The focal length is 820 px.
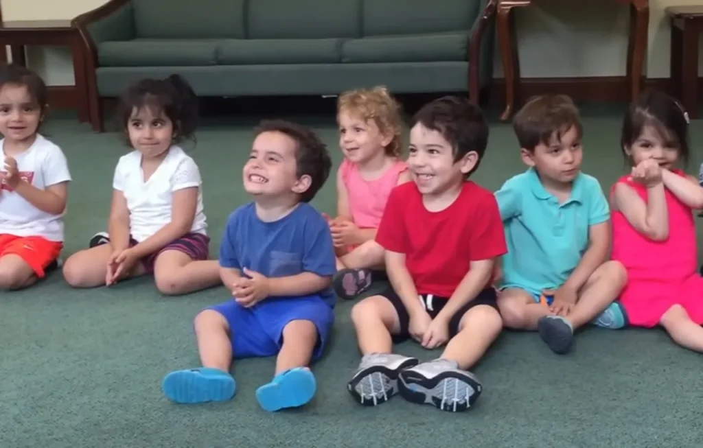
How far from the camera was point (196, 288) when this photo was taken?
6.71 feet

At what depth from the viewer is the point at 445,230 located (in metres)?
1.67

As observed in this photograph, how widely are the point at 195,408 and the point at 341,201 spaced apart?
35.6 inches

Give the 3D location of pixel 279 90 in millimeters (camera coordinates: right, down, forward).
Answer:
(-366, -682, 4176)

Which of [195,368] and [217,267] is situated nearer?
[195,368]

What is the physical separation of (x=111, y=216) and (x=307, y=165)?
31.1 inches

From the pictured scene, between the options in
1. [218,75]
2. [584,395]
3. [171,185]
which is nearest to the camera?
[584,395]

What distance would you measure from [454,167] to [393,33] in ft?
10.1

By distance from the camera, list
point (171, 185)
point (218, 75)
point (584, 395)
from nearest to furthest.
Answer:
point (584, 395), point (171, 185), point (218, 75)

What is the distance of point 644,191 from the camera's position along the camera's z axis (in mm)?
1766

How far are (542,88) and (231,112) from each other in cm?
184

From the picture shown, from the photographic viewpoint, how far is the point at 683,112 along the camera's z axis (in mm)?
1747

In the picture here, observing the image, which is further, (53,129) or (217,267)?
(53,129)

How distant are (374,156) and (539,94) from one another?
295 centimetres

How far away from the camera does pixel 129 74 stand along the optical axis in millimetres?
4230

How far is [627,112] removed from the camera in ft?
5.87

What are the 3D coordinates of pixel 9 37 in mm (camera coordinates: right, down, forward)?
(-1845, -1009, 4426)

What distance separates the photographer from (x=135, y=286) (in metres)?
2.11

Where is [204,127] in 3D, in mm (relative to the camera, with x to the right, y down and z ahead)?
(-794, -524, 4438)

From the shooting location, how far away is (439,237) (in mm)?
1675

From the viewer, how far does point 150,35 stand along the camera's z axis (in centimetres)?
477

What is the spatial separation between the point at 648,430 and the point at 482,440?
0.27m

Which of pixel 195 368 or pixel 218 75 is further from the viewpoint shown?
pixel 218 75
